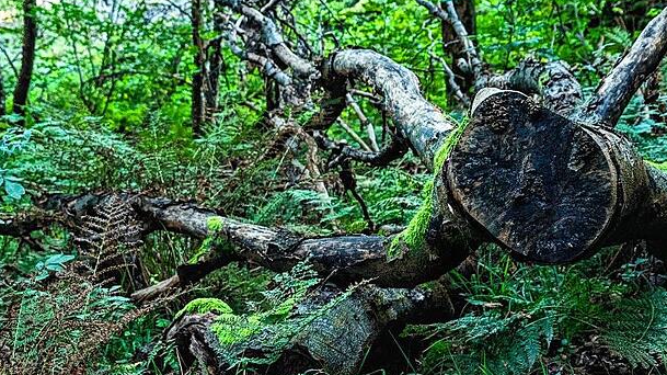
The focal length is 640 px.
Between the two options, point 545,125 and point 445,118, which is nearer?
point 545,125

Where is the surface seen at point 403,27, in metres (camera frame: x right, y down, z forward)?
(0.88, -1.99, 7.96)

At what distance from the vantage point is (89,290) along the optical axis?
2279 millimetres

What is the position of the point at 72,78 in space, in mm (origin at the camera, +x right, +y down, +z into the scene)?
(-3845, -1607, 9481)

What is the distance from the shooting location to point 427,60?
299 inches

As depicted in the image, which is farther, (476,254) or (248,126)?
(248,126)

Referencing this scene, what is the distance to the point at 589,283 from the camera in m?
2.58

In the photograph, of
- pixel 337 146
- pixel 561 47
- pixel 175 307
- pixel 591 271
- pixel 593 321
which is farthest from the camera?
pixel 561 47

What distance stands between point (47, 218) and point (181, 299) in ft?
4.46

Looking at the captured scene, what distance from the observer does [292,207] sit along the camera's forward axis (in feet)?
14.9

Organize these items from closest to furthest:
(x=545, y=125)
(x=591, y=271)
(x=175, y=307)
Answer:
1. (x=545, y=125)
2. (x=591, y=271)
3. (x=175, y=307)

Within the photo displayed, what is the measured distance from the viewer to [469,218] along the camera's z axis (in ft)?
6.65

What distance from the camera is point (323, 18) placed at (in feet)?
25.0

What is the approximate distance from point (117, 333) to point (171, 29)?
231 inches

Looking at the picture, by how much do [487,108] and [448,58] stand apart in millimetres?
4346

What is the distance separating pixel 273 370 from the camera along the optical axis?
2.55 m

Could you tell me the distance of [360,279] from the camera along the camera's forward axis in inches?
108

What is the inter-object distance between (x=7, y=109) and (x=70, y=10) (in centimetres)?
162

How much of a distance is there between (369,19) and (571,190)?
20.5 feet

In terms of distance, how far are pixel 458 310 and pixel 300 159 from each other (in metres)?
2.45

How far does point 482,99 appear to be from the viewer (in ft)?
6.73

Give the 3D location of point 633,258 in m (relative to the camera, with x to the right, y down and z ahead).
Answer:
(1.41, 0.33, 2.95)

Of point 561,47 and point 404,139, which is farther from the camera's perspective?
point 561,47
